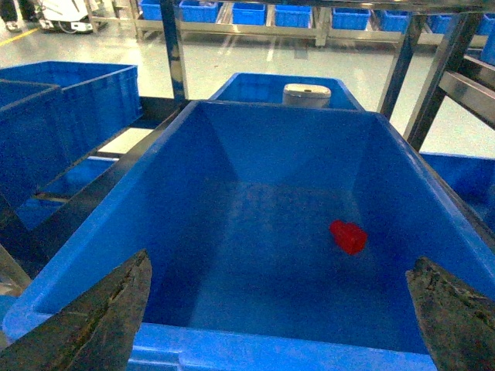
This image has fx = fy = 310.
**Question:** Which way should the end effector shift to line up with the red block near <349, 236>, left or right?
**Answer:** Right

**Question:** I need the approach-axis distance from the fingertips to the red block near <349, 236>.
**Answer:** About 12.2 in

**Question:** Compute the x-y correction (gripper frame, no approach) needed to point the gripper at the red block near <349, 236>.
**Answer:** Right: 5.5 in, down: 9.3 in

